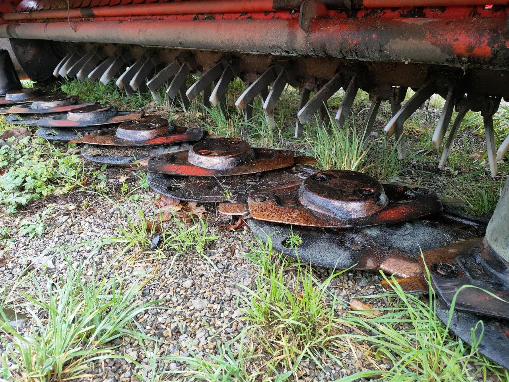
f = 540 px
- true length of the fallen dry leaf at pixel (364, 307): 2.3 inches
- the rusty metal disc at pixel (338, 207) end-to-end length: 14.3 inches
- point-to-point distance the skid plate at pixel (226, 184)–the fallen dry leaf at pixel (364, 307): 17.6 inches
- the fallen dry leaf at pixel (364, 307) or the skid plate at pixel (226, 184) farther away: the skid plate
